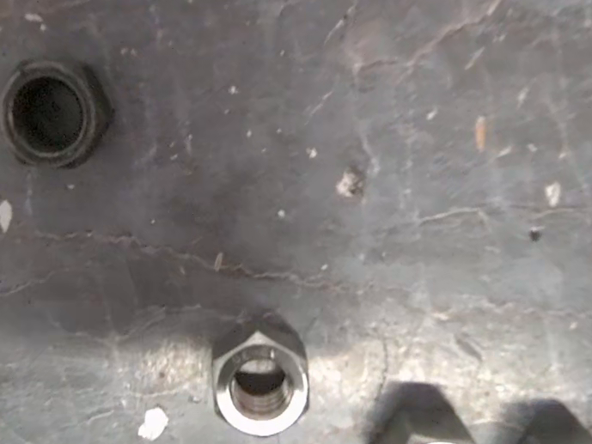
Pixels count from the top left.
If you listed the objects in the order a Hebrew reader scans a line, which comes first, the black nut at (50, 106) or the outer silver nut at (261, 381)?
the outer silver nut

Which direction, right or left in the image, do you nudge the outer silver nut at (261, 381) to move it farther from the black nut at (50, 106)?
right

